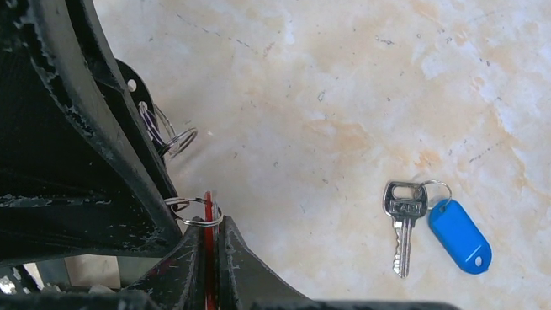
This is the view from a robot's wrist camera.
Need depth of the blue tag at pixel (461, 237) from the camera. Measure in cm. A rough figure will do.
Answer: 20 cm.
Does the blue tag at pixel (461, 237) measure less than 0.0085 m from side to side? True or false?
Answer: false
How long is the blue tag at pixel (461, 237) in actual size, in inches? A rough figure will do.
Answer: Roughly 2 in at its longest.
